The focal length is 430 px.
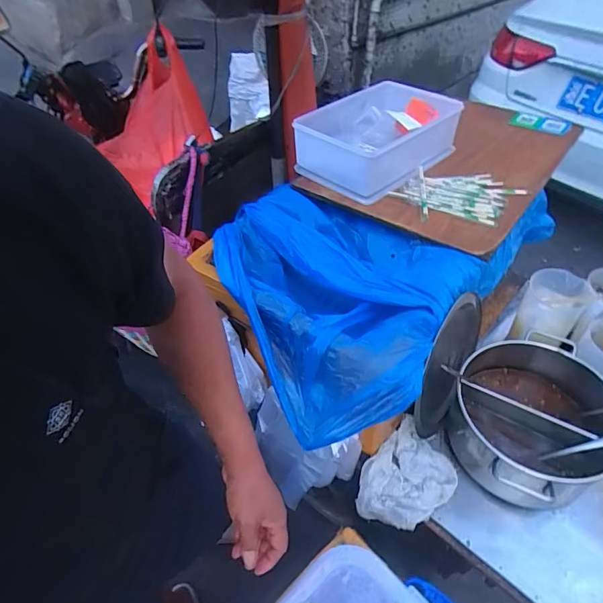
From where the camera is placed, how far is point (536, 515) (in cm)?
83.8

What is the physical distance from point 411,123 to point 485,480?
2.953 feet

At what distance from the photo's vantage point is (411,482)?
0.85 metres

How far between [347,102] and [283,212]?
45.7 cm

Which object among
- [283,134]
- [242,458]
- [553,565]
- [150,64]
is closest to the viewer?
[242,458]

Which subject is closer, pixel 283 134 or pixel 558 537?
pixel 558 537

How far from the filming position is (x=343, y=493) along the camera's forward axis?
1332 mm

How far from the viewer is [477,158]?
1.18m

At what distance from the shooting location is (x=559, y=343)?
94.4cm

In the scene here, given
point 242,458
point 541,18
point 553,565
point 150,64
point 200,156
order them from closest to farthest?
point 242,458 → point 553,565 → point 200,156 → point 150,64 → point 541,18

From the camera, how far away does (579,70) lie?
2.03 metres

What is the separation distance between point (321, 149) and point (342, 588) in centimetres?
92.4

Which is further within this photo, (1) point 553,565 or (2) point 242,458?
(1) point 553,565

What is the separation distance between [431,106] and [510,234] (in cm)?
49.1

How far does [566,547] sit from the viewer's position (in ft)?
2.61

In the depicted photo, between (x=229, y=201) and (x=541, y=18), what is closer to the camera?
(x=229, y=201)

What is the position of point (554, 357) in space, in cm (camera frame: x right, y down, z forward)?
(54.7, 12.1, 92.2)

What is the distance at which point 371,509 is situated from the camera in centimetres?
85.5

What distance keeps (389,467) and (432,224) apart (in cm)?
53.4

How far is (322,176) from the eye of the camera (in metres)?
1.12

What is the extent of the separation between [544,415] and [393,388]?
364mm

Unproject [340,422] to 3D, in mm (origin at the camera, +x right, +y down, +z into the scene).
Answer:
(68, 209, 734)

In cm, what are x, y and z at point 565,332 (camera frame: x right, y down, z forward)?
(58.9, 7.0, 95.2)
